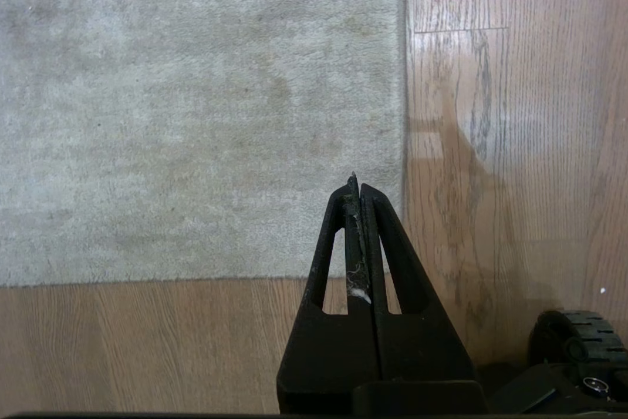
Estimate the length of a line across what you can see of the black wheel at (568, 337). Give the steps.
True span ≈ 13.0 cm
Endpoints: (529, 338), (619, 336)
Span in pixels = √((619 − 529)² + (338 − 336)²) = 90 px
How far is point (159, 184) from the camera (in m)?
0.558
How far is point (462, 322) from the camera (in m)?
0.591
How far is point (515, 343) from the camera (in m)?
0.595
